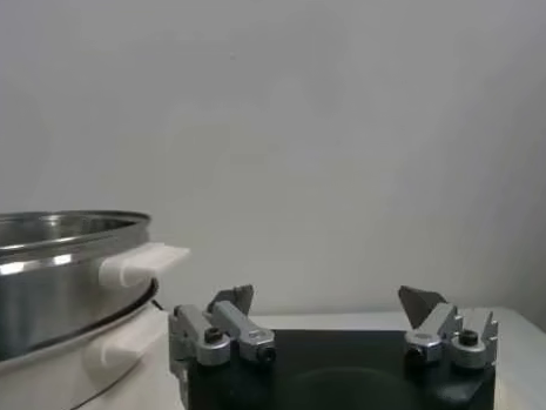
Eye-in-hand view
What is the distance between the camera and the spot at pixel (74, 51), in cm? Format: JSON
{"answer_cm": 69.6}

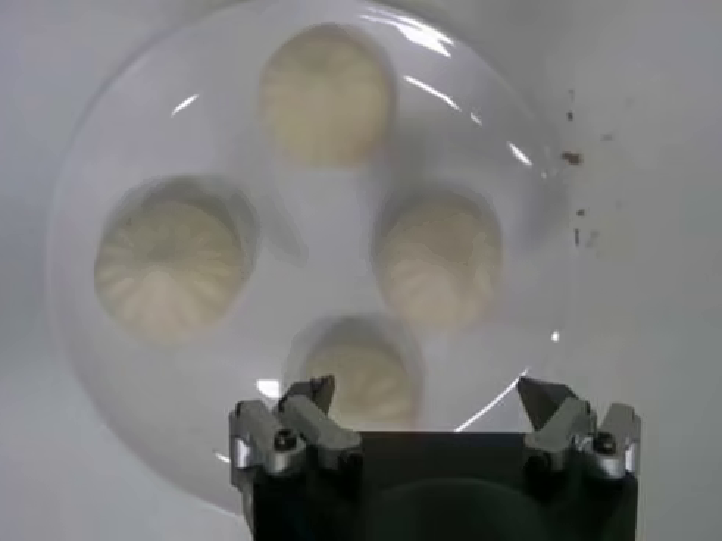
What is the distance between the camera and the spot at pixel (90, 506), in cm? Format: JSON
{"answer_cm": 30.9}

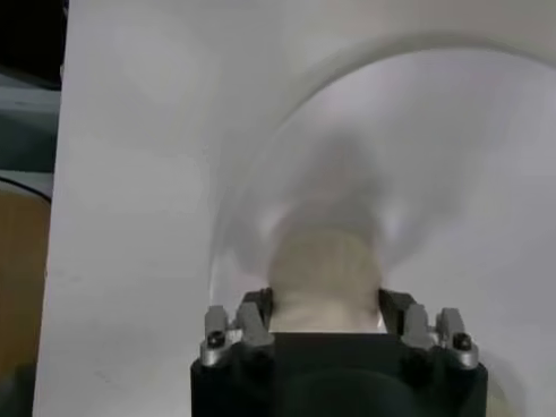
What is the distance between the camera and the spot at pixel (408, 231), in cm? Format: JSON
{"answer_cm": 24.3}

